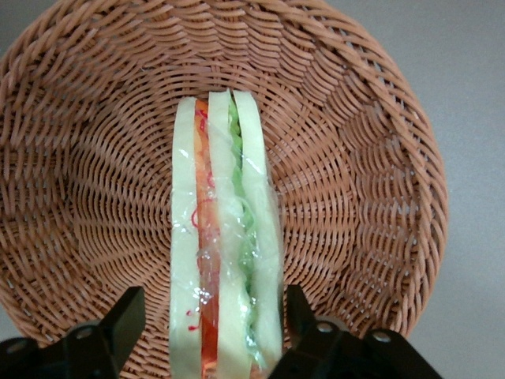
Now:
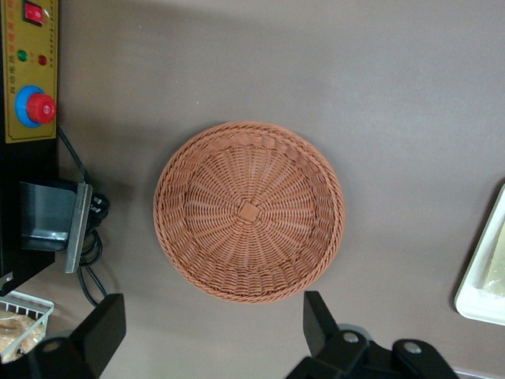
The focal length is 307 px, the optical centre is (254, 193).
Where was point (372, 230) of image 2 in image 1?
[424, 349]
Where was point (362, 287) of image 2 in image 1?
out of view
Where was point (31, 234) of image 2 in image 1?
out of view
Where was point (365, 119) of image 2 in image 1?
out of view
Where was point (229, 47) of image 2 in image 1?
out of view
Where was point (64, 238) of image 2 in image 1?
out of view
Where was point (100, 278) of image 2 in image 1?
out of view
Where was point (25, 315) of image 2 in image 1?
out of view
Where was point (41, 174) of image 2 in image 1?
out of view
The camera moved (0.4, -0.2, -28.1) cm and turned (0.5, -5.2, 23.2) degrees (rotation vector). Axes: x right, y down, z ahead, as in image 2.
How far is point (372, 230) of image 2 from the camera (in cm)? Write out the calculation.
In image 1: (424, 349)
Lens distortion: small
Without the rotation = (424, 349) rotated by (-0.5, 5.2, -23.2) degrees = (516, 272)
Disparity in x = 516 − 372 = 144 px
Pixels from centre = 516 − 254 = 262 px
Depth = (focal length × move right − pixels from centre × move ahead) ÷ disparity = (307 × 0.4 − 262 × (-28.1)) ÷ 144 = (122.8 − (-7362.2)) ÷ 144 = 7485 ÷ 144 = 52.0 cm
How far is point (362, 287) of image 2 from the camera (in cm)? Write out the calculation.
In image 1: out of view, so can't triangulate
Estimated depth ≈ 54.8 cm
